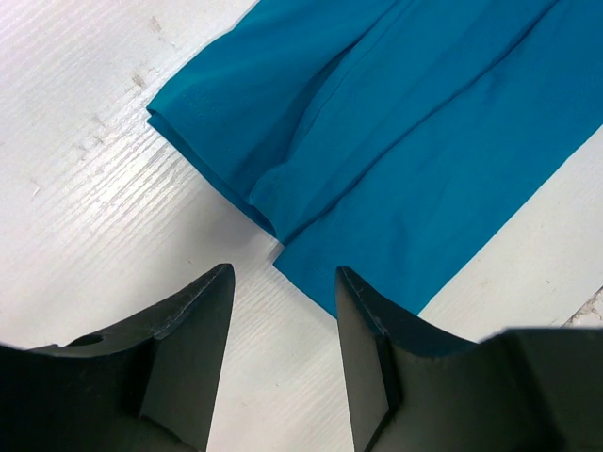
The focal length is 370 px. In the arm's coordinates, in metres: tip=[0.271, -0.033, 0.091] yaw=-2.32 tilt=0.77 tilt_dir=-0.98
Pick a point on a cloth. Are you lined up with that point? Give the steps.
Cloth: pixel (380, 132)
Where the gripper would land if lowered vertically: (261, 243)
Gap right in the image ≈ 0.070 m
Gap up in the image ≈ 0.067 m
Image right, in the arm's axes = (cos(yaw), sin(yaw)) = (cos(-2.32), sin(-2.32)) = (-0.681, -0.732)
Image up, in the arm's axes = (-sin(yaw), cos(yaw)) = (0.732, -0.681)
Move = gap right · image right + gap up · image up = 0.070 · (-0.681, -0.732) + 0.067 · (0.732, -0.681) = (0.001, -0.097) m
Goal = tip + move = (0.271, -0.033) + (0.001, -0.097) = (0.272, -0.130) m
Distance to move = √(0.001² + (-0.097)²) = 0.097 m
Lined up (within 0.02 m)? 0.097 ≥ 0.02, so no
